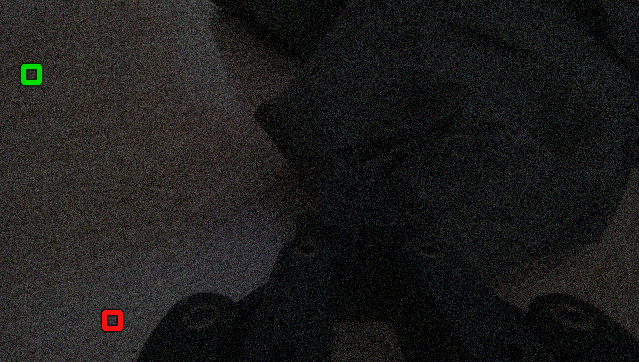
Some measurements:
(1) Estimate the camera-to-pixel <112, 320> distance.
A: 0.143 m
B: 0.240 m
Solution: A
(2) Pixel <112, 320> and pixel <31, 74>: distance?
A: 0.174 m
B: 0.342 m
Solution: A
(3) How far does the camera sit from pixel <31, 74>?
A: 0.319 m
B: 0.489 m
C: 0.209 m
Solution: C
